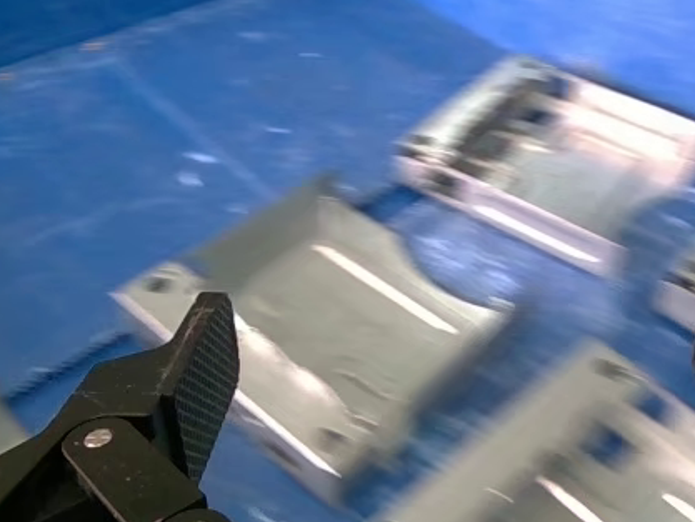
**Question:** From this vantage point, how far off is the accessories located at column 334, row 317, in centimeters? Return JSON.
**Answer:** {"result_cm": 29.2}

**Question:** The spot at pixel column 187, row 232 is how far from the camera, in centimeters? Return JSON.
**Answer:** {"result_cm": 33.7}

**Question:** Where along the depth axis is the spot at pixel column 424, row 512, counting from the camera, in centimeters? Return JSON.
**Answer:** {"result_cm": 20.8}

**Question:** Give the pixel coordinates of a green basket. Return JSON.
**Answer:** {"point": null}

